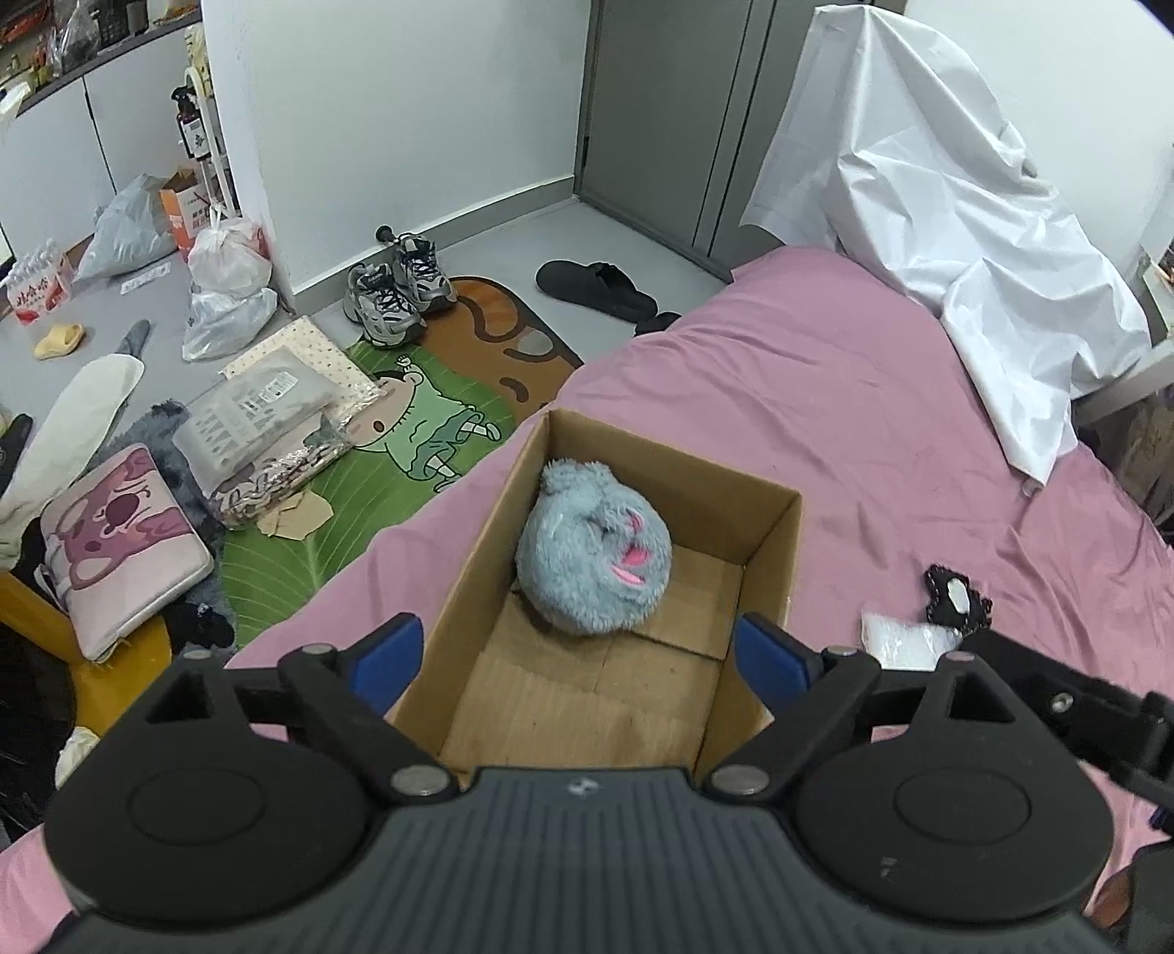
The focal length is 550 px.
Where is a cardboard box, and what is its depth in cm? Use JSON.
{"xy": [503, 690], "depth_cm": 30.0}
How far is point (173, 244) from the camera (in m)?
1.209
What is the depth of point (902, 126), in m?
0.528
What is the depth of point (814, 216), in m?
0.663
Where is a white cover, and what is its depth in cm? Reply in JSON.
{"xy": [894, 153], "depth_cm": 53.4}
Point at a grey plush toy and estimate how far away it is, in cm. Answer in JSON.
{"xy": [593, 558], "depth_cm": 28.1}
